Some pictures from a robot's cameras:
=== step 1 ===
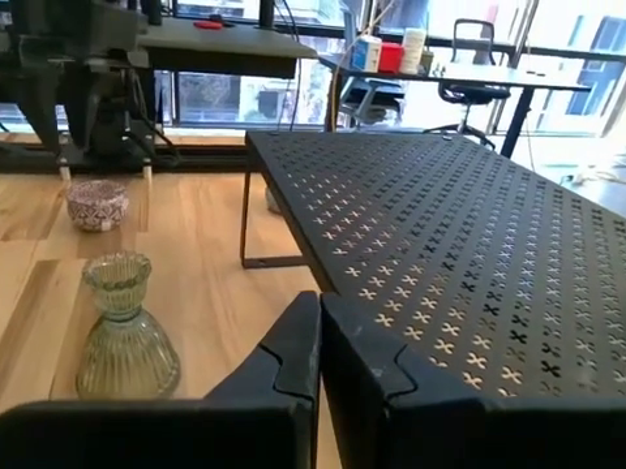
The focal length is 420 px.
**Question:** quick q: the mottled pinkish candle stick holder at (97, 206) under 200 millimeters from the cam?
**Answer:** no

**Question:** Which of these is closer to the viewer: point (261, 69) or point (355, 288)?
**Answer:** That's point (355, 288).

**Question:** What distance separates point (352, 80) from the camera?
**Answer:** I'd say 2876 millimeters.

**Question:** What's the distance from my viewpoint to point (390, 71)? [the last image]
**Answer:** Around 2317 millimeters.

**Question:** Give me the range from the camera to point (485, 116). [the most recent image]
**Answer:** Roughly 3511 millimeters.

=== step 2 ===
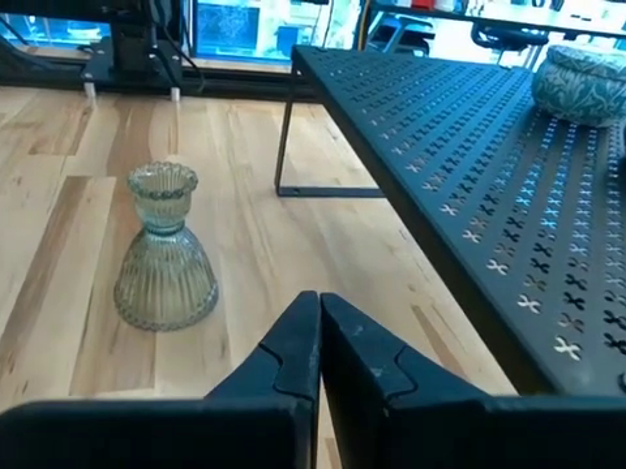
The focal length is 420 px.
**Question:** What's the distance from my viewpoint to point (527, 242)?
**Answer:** Its depth is about 153 millimeters.

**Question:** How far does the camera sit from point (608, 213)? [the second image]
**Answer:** Its depth is about 183 millimeters.

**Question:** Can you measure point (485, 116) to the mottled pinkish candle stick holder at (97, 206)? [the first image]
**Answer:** roughly 3599 millimeters

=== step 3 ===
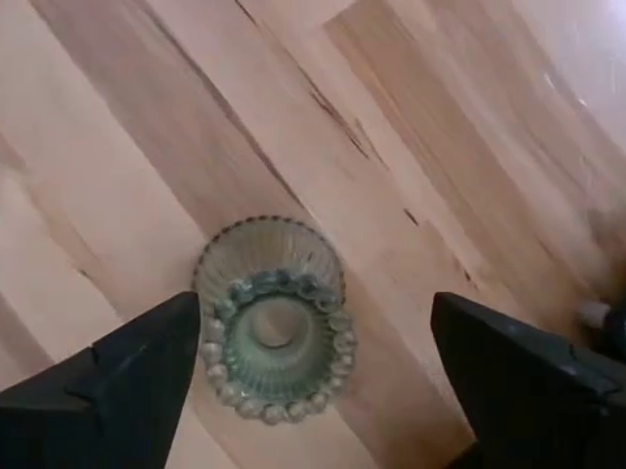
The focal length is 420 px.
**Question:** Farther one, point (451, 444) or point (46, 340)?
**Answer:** Point (451, 444), I'd say.

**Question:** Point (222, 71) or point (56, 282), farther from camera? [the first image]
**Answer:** That's point (222, 71).

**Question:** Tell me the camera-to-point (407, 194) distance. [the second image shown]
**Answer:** Point (407, 194) sits about 169 millimeters away.

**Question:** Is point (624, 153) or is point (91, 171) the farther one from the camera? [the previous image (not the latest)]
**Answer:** I think point (91, 171).

